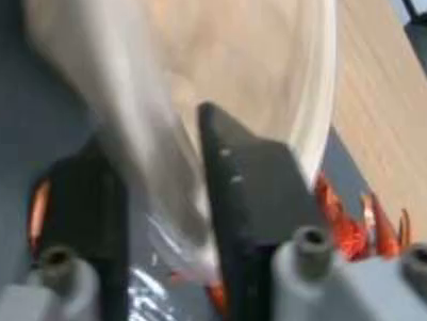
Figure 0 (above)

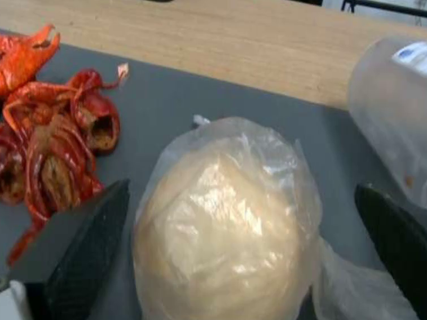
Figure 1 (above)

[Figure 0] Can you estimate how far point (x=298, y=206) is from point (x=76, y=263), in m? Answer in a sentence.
From point (x=76, y=263) to point (x=298, y=206) it is 0.043 m.
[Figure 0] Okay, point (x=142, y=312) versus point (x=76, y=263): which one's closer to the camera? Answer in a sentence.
Between point (x=142, y=312) and point (x=76, y=263), the one more in the foreground is point (x=76, y=263).
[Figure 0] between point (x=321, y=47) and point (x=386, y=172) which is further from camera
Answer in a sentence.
In terms of distance to the camera, between point (x=321, y=47) and point (x=386, y=172) the larger belongs to point (x=386, y=172).
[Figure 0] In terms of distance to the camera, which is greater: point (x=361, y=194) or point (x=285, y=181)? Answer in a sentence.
Out of point (x=361, y=194) and point (x=285, y=181), the one further from the camera is point (x=361, y=194).
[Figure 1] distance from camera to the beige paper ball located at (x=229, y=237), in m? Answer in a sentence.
In camera coordinates, the beige paper ball located at (x=229, y=237) has a depth of 0.098 m.
